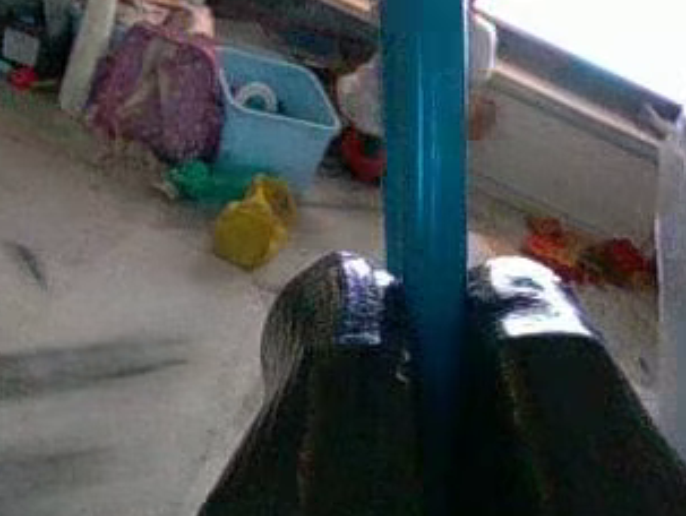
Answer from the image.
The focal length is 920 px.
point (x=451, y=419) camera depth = 3 in.
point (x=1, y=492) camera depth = 41 in.
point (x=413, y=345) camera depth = 3 in.
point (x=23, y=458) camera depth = 42 in.
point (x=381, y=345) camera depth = 3 in.
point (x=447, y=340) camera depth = 3 in.
